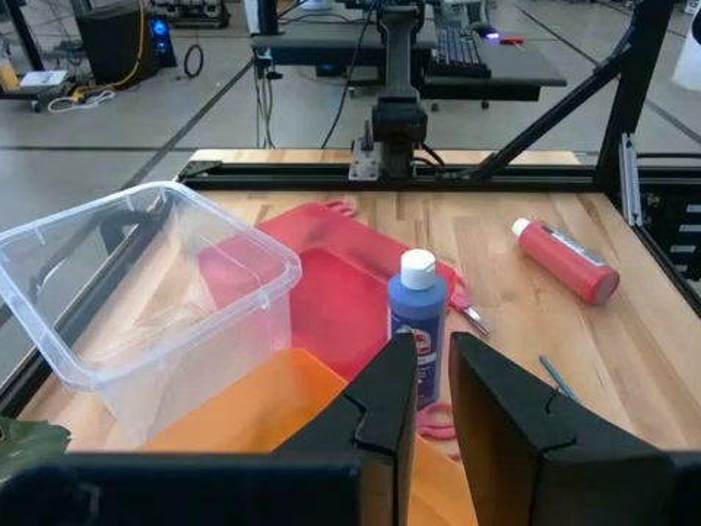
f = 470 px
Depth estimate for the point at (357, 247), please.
24.7 inches

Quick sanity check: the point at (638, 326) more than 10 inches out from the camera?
Yes

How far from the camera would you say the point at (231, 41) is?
214.7 inches

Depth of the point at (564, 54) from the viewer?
162.9 inches

